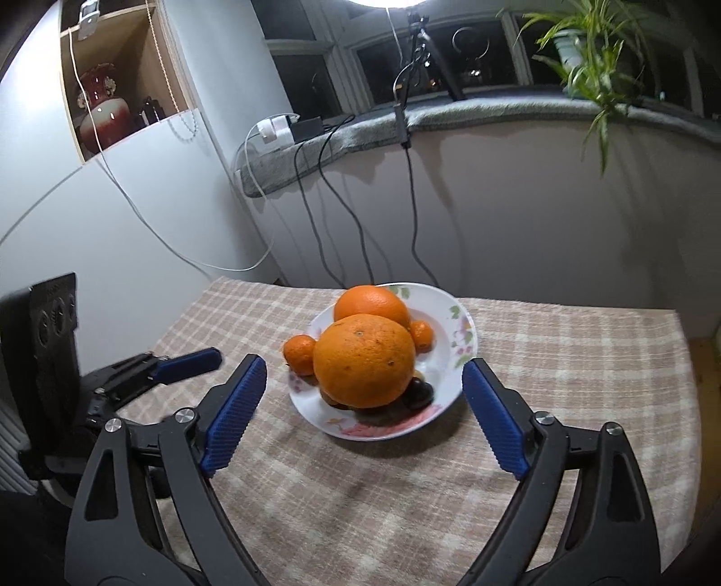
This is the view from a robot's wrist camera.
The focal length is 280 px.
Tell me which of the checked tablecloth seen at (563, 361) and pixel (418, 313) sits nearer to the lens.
checked tablecloth seen at (563, 361)
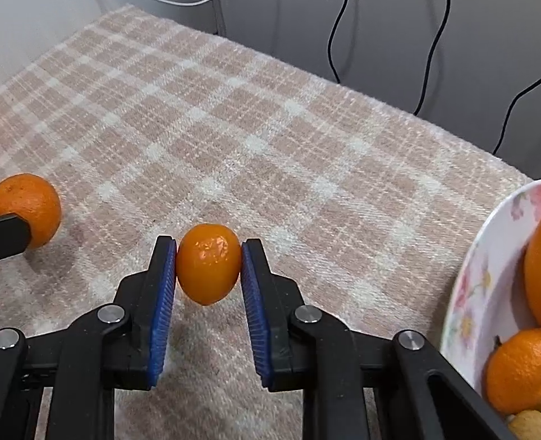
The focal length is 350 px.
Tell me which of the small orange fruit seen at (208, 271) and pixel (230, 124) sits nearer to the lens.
small orange fruit seen at (208, 271)
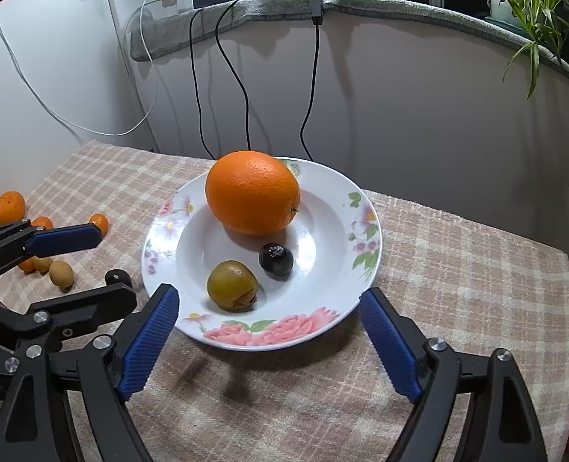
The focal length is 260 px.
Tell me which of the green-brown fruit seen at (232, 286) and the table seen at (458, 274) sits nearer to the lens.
green-brown fruit
